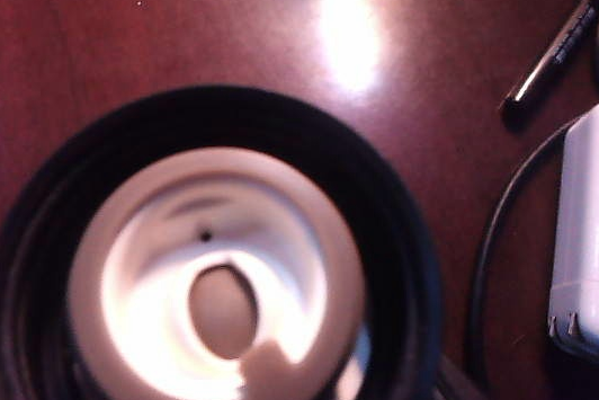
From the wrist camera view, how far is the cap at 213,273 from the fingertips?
27 mm
